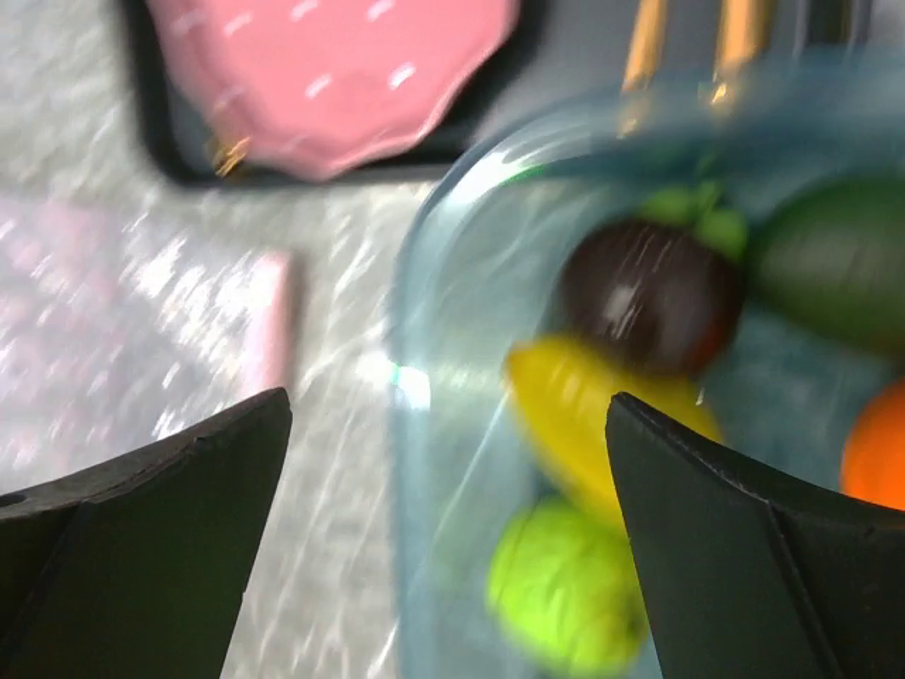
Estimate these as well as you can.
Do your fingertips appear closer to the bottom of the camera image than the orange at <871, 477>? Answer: No.
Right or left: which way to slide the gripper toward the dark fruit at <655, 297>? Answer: Right.
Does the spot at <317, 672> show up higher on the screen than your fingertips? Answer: No.
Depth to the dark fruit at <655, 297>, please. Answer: 182 mm.
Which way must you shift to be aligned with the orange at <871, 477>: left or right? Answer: Right.
